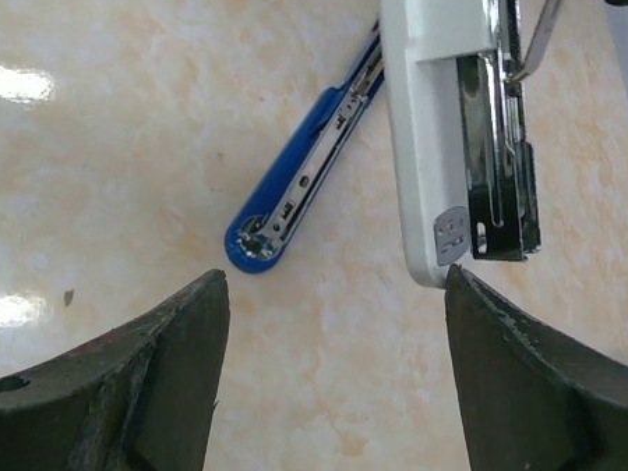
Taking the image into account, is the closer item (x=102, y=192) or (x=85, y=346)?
(x=85, y=346)

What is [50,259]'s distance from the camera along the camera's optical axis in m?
0.29

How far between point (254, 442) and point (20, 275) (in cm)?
15.5

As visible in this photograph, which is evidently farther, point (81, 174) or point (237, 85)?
point (237, 85)

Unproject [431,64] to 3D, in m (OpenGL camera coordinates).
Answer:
(0.029, 0.042, -0.129)

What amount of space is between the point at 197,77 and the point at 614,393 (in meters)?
0.33

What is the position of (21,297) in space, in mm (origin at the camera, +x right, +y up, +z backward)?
(-145, -31, -282)

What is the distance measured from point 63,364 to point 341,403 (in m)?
0.28

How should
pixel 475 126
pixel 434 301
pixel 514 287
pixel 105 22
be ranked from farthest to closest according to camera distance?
pixel 514 287, pixel 434 301, pixel 105 22, pixel 475 126

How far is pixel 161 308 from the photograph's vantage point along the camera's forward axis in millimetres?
113

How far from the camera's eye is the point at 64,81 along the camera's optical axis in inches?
12.37

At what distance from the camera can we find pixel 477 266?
437 millimetres

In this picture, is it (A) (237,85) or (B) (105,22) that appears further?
(A) (237,85)

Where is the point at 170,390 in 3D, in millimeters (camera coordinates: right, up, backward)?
(-25, -28, -101)

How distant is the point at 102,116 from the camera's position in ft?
1.05

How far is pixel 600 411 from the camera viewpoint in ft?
0.20

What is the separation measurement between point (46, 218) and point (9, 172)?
0.03m

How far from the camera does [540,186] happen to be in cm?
50.0

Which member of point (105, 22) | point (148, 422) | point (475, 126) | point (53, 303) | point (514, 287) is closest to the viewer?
point (148, 422)

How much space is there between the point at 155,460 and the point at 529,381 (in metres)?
0.06

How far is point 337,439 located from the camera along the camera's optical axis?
346 millimetres

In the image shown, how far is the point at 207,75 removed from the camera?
14.10 inches

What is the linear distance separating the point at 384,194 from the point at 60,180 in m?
0.22
